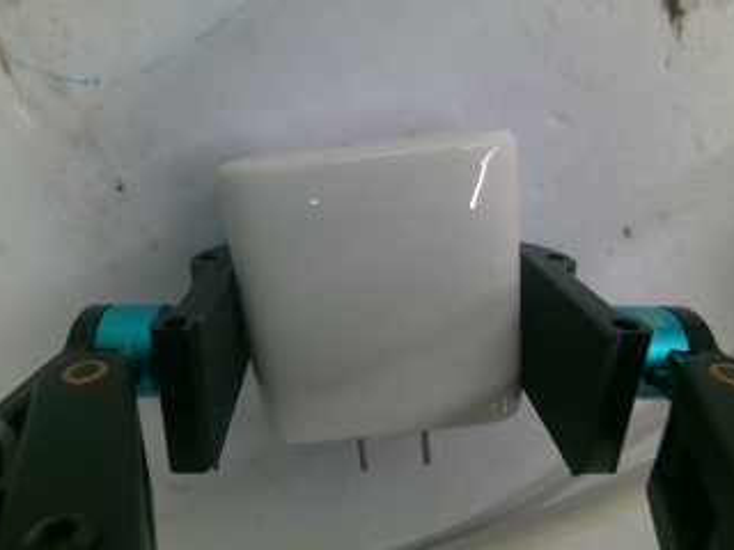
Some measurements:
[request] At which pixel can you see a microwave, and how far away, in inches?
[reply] The camera can't see the microwave from here.
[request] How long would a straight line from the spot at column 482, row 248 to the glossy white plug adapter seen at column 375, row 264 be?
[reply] It's about 0.6 inches.
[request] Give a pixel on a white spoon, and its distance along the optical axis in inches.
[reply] I don't see any white spoon in this image.
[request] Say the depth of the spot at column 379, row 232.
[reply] Close to 2.8 inches.
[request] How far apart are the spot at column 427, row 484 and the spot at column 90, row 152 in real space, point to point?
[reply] Best guess: 4.2 inches.
